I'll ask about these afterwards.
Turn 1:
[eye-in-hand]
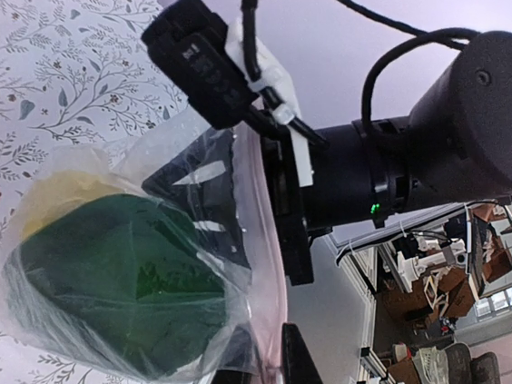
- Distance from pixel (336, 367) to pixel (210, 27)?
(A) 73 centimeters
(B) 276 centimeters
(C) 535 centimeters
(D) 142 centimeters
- (A)
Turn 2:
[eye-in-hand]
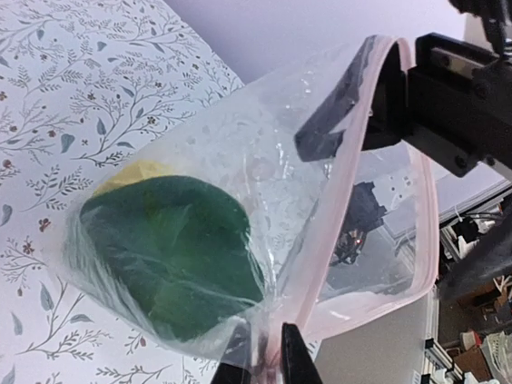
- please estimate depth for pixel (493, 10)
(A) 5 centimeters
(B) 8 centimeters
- (B)
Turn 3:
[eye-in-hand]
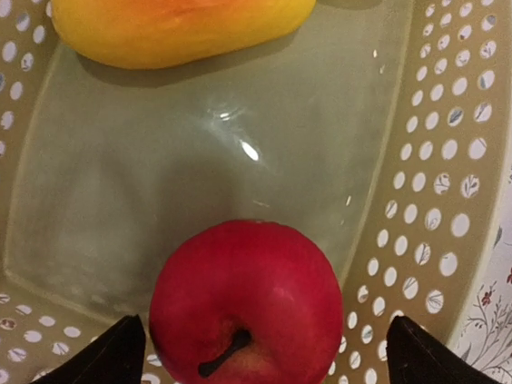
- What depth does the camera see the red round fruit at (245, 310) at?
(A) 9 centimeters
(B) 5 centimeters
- (A)
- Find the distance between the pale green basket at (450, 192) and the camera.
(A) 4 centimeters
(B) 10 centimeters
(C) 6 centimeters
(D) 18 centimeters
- (B)
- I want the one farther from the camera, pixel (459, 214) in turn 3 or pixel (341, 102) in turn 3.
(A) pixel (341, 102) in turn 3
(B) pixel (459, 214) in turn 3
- (A)
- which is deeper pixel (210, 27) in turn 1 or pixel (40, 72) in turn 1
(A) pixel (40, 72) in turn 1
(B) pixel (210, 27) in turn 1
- (A)
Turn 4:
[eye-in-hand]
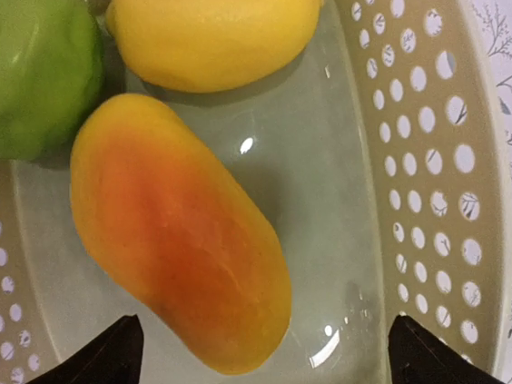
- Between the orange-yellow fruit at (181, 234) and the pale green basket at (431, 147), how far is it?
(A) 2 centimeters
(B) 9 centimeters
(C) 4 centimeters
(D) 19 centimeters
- (B)
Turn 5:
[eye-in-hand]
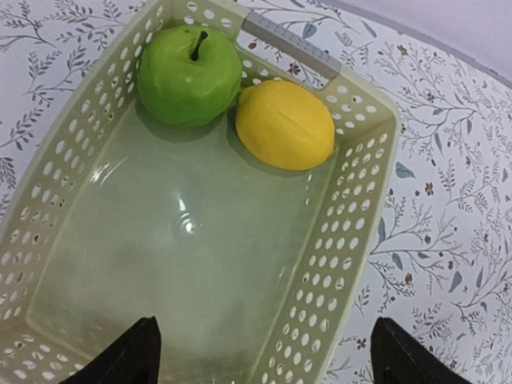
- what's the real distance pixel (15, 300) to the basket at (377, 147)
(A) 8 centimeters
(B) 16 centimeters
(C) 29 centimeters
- (C)
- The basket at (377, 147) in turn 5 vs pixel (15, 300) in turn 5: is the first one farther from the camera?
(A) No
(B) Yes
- (B)
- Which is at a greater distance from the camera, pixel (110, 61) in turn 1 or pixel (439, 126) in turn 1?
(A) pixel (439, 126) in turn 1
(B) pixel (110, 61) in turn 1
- (B)
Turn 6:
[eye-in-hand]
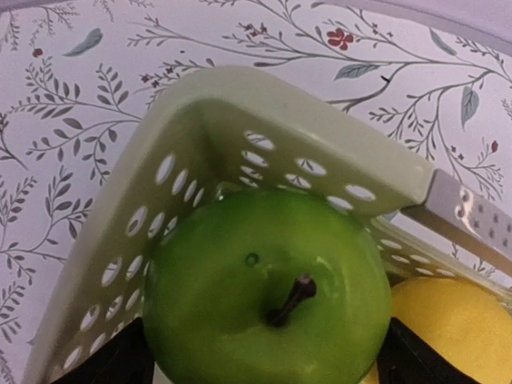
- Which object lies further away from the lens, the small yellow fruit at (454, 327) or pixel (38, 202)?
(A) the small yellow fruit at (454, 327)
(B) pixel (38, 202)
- (B)
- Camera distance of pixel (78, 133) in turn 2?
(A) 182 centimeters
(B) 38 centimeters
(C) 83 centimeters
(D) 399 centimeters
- (B)
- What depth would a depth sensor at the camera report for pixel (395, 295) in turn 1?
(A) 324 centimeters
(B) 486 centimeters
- (A)
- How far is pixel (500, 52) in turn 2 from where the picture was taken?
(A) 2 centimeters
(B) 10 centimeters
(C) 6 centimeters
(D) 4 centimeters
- (B)
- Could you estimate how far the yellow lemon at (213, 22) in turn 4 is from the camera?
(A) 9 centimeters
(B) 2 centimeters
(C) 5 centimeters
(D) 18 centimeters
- (A)
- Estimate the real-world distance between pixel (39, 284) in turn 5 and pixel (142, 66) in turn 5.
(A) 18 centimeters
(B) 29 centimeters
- (A)
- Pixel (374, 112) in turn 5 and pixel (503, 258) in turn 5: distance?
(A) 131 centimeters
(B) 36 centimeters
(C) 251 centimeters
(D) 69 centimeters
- (B)
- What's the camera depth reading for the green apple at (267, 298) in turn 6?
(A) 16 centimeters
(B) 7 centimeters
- (B)
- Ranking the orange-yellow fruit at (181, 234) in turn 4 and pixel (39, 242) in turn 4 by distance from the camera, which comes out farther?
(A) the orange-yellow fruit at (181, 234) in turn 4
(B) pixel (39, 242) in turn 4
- (B)
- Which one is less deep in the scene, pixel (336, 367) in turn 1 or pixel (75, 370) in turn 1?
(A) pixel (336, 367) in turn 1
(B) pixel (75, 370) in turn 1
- (B)
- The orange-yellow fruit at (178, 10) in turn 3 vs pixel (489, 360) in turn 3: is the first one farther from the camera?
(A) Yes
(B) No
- (B)
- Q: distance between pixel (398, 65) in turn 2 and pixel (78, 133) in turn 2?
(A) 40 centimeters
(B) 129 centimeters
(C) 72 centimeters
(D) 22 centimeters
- (A)
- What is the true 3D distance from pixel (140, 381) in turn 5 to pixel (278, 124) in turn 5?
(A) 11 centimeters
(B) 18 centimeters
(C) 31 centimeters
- (B)
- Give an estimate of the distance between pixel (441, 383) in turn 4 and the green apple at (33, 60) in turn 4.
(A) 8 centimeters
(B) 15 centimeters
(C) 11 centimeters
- (B)
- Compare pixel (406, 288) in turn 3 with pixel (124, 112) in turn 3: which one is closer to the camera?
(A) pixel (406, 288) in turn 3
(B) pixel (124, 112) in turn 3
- (A)
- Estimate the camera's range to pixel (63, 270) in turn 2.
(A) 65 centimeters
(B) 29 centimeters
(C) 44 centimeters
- (B)
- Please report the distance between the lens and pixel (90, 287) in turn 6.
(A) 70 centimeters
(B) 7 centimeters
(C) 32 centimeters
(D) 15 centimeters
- (B)
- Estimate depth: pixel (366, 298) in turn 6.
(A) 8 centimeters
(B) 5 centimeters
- (A)
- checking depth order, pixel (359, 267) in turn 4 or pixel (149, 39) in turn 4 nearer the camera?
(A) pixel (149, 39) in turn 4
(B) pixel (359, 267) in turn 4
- (A)
